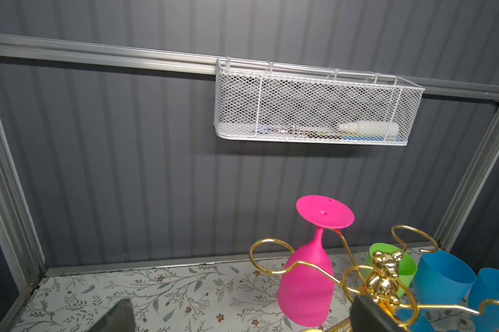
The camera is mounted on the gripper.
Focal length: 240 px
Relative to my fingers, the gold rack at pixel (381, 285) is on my right.
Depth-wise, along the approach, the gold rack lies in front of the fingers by 94 mm.
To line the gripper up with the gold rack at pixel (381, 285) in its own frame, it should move 130 mm right and 101 mm down.
